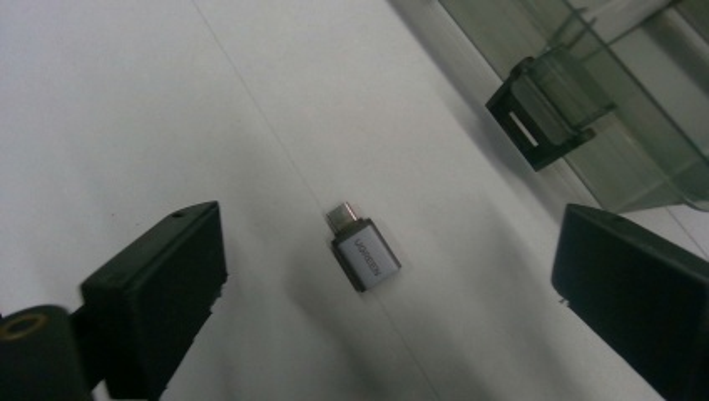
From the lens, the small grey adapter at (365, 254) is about 110 mm away.
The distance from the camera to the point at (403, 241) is 117 mm.
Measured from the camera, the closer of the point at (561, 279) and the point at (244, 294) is the point at (561, 279).
